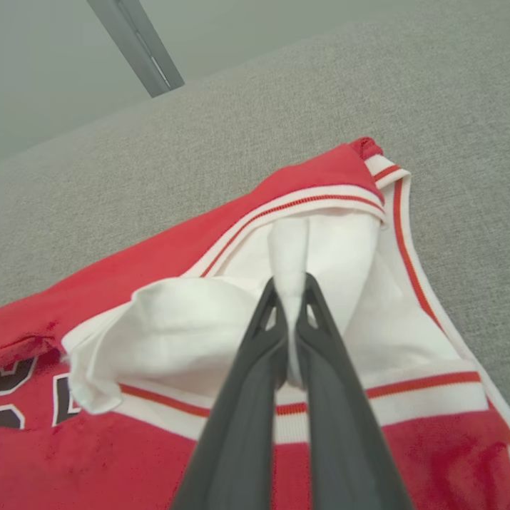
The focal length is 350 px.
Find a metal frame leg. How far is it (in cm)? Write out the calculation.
Pixel: (135, 46)
Edges: (121, 52), (155, 29)
Apparent span = sqrt((155 - 121)^2 + (52 - 29)^2) = 41 px
Physical span: about 7.3 cm
Distance = focal length * physical span / apparent span = 350 * 7.3 / 41 = 62.3 cm
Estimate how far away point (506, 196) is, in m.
0.168
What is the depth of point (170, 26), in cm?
60.0
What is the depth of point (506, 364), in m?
0.130
